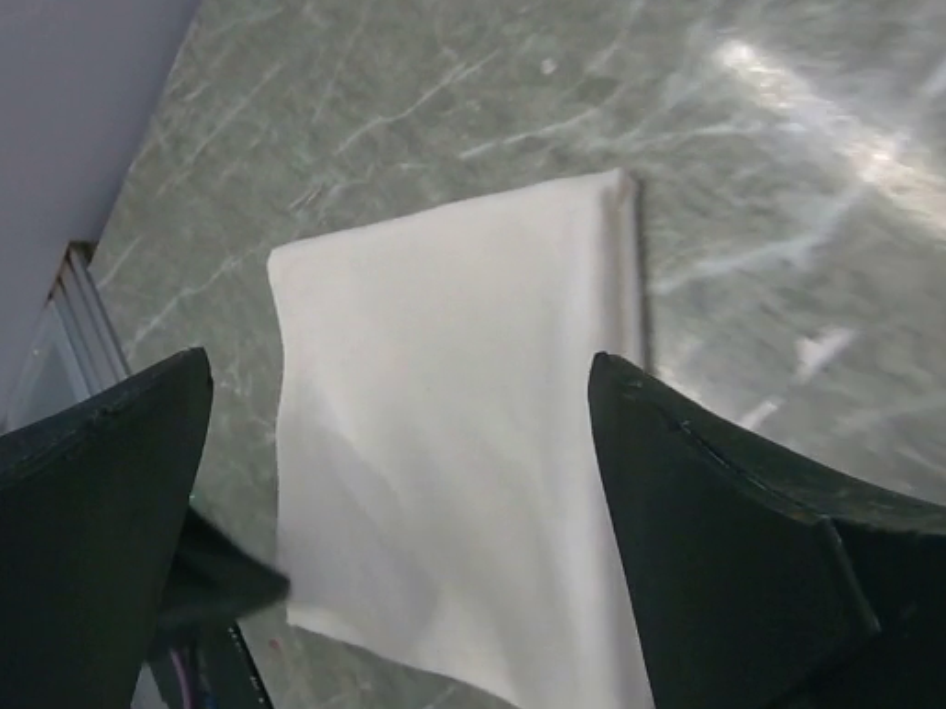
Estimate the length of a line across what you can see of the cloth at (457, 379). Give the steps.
Physical span ≈ 24.8 cm
Edges: (451, 205), (468, 682)
Span in the image = √((468 - 451)² + (682 - 205)²) = 477 px
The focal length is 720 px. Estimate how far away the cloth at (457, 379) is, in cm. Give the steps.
Depth = focal length × physical span / span in the image = 720 × 24.8 / 477 = 37.4 cm
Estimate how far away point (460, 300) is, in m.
0.382
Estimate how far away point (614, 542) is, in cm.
31.0
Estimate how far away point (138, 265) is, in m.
0.637
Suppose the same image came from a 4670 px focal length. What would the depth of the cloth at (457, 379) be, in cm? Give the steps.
Depth = focal length × physical span / span in the image = 4670 × 24.8 / 477 = 242.8 cm
